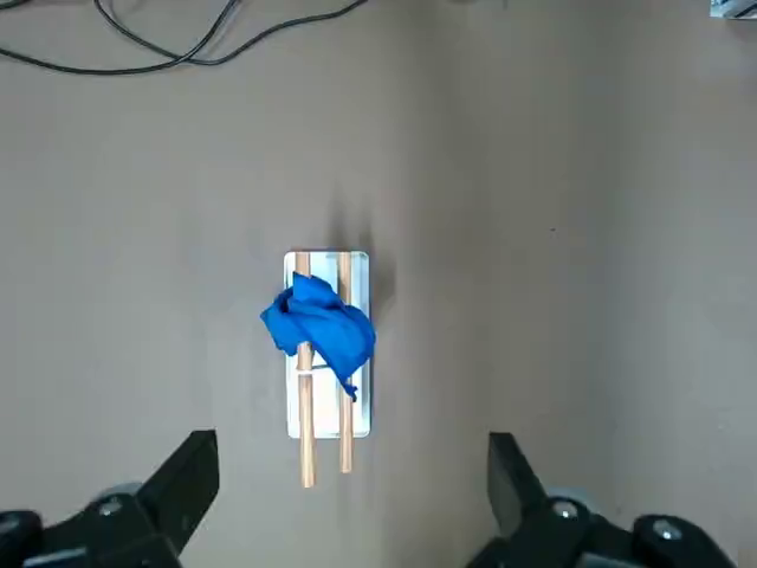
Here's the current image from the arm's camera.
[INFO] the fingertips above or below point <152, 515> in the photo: Above
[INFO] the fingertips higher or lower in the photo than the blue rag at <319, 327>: Lower
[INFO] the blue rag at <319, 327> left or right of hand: Left
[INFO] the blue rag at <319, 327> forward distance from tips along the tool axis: 284 millimeters
